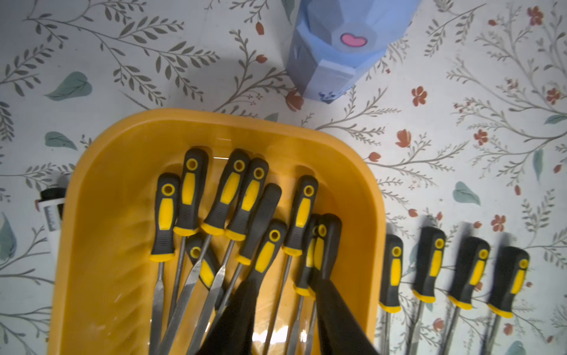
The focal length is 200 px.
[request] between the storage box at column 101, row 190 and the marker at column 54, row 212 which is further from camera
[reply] marker
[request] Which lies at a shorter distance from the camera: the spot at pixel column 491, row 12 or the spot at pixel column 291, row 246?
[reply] spot at pixel column 291, row 246
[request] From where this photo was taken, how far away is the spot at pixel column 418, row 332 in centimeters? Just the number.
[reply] 18.0
